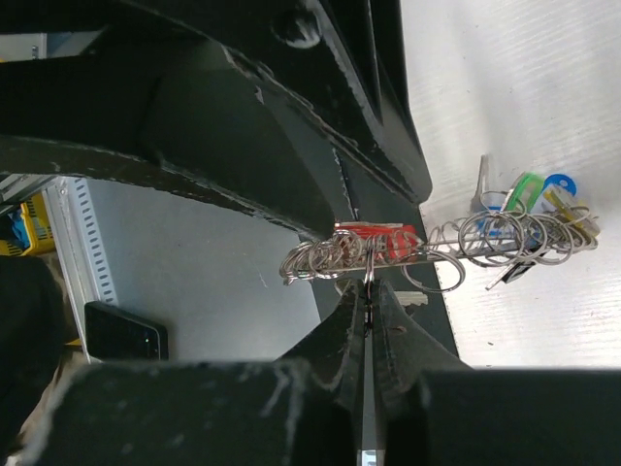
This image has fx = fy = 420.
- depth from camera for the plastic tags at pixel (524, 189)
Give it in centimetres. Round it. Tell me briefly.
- Approximately 29 cm.
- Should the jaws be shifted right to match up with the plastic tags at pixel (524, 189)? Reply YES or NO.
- YES
